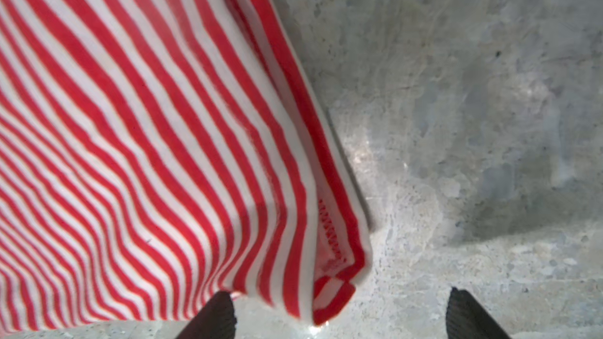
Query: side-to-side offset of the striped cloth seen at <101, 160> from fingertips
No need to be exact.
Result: Looks like 8 centimeters to the left.
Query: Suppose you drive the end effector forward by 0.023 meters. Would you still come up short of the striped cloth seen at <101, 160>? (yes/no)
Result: yes
